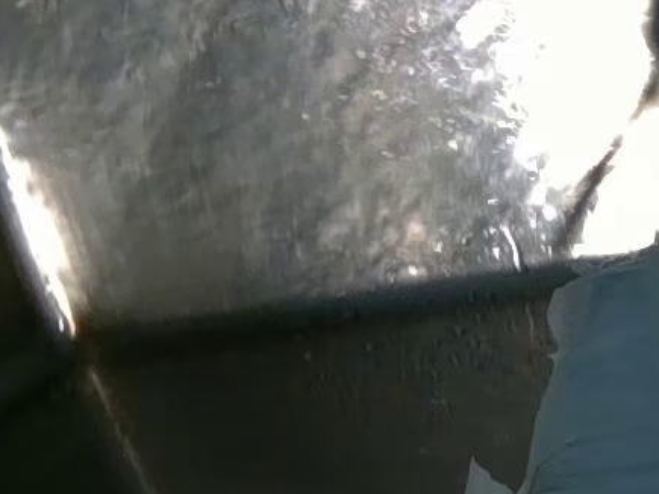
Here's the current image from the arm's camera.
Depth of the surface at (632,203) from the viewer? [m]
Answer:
I'd estimate 0.394 metres.
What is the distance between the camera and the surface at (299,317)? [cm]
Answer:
Looks like 45.5 centimetres.
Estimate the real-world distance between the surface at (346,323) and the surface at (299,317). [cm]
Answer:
It comes to 2.4 centimetres.
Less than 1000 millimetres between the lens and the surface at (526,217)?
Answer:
yes
